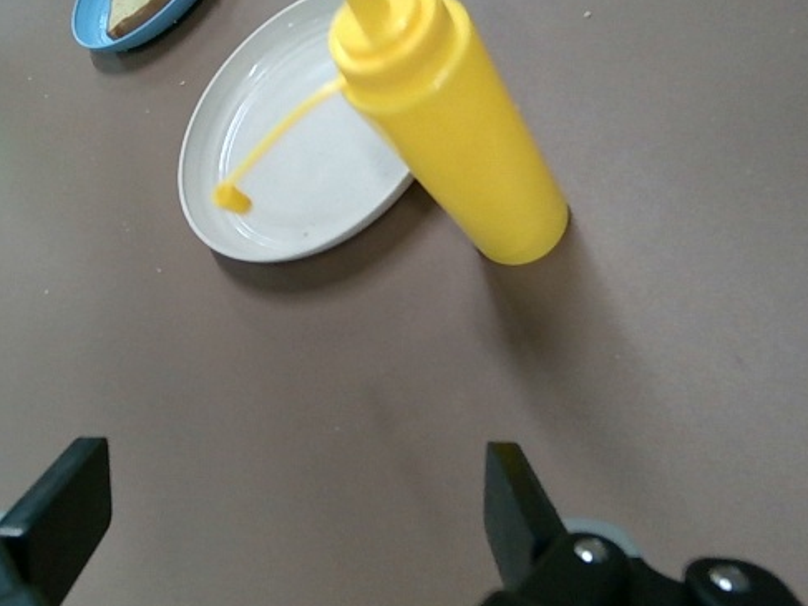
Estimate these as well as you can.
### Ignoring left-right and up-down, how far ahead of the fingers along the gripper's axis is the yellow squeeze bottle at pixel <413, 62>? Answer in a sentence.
For the fingertips to be even with the yellow squeeze bottle at pixel <413, 62>, the arm must advance 3.8 cm.

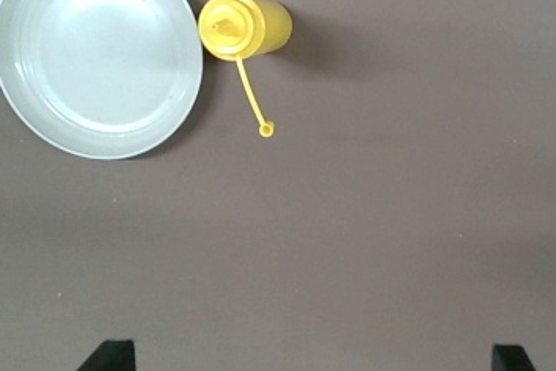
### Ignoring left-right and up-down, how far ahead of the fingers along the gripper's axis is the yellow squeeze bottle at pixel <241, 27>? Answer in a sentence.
For the fingertips to be even with the yellow squeeze bottle at pixel <241, 27>, the arm must advance 26.8 cm.

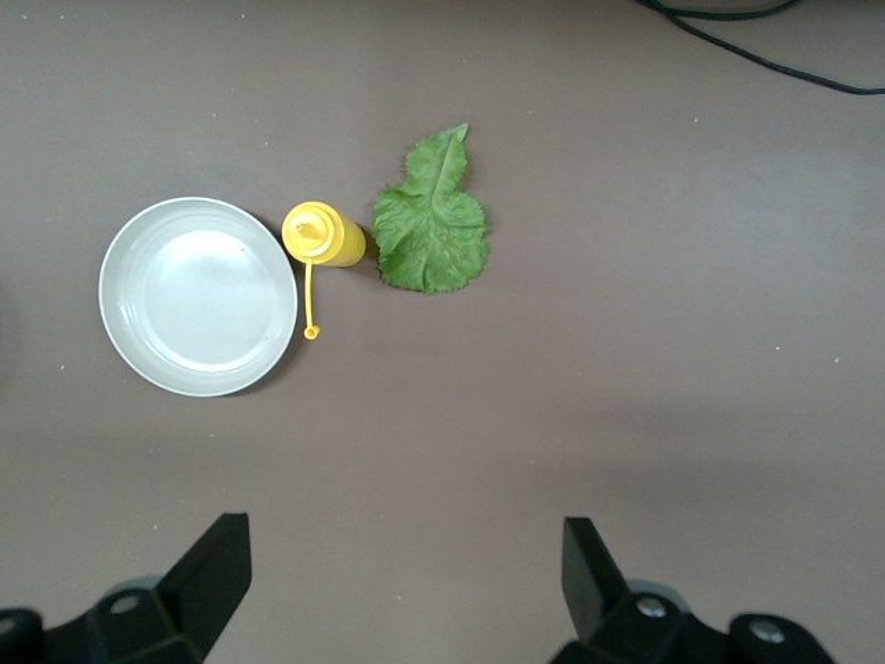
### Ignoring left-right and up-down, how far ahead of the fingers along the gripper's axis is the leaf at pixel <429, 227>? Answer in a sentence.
For the fingertips to be even with the leaf at pixel <429, 227>, the arm must advance 38.8 cm.

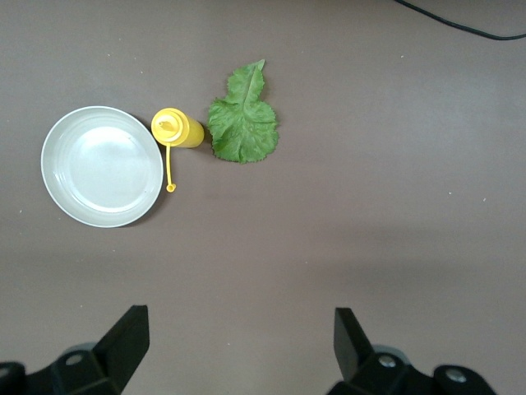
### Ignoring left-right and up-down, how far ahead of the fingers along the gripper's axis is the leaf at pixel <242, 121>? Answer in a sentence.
For the fingertips to be even with the leaf at pixel <242, 121>, the arm must advance 37.8 cm.

